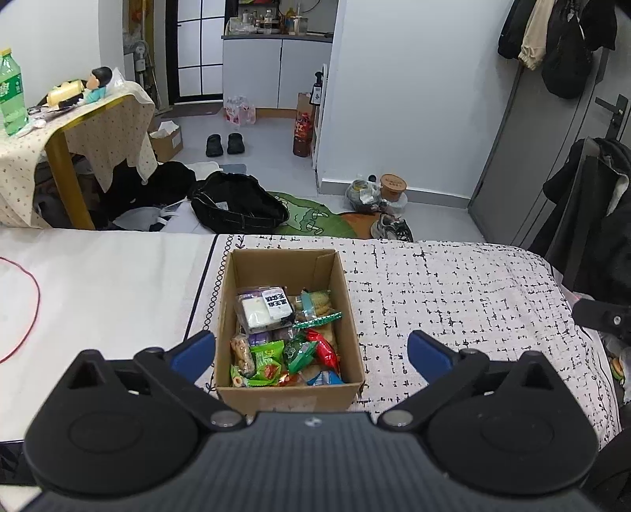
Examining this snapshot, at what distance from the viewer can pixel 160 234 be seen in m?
0.534

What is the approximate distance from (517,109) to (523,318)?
1257 mm

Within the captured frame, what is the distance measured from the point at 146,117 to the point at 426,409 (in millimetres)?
925

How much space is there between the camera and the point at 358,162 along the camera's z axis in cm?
145.0

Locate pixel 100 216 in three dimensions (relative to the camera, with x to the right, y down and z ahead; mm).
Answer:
(-993, -221, 1105)

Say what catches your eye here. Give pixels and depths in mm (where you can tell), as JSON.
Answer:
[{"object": "plain white sheet", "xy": [103, 284], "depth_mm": 434}, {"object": "draped table", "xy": [99, 130], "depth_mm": 779}, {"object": "open cardboard box", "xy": [290, 396], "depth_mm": 277}, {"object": "red cable", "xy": [38, 303]}, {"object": "black bag", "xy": [237, 207], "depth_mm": 1062}, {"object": "white black-patterned cover", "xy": [454, 295], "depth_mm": 490}]

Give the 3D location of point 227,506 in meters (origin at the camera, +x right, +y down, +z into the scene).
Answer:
(-0.014, 0.040, 0.034)

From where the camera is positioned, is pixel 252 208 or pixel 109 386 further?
pixel 252 208

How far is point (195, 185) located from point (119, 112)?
50.9 centimetres

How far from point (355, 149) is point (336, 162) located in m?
0.122

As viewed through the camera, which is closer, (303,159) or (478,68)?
(478,68)

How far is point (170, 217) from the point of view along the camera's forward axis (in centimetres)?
107.3

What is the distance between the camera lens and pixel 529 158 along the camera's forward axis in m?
1.041

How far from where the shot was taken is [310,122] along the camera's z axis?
1637 mm

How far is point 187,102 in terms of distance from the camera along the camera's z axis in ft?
8.438

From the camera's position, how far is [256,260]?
1.332 feet

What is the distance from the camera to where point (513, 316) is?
0.452m

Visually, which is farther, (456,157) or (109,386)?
(456,157)
